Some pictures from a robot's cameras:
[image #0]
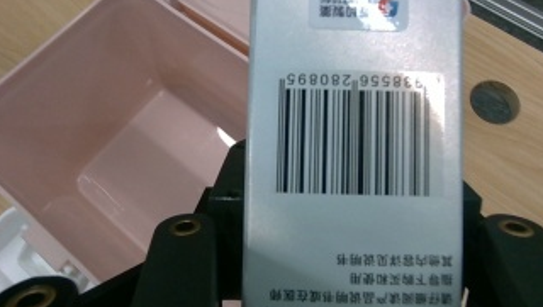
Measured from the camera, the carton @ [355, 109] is 6.8 centimetres away.
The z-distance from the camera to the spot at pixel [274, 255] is 6.8 centimetres.
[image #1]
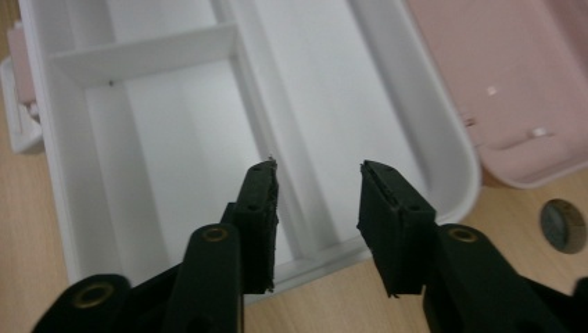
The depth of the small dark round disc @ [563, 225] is 27.4 centimetres.
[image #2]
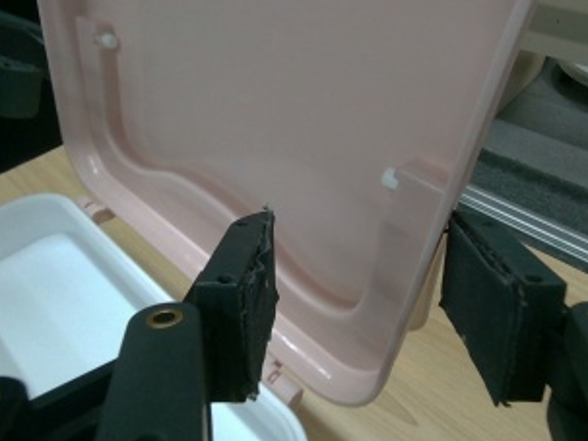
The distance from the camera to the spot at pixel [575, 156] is 130.9 centimetres.
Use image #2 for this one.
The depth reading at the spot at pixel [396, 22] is 10.4 centimetres.
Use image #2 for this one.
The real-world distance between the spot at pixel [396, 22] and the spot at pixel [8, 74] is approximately 16.3 centimetres.
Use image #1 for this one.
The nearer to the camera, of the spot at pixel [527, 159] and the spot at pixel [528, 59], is the spot at pixel [527, 159].
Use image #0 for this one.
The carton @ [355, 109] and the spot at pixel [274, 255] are 3.1 centimetres apart.
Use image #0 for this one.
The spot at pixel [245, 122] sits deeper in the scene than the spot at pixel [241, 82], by 7.4 centimetres.
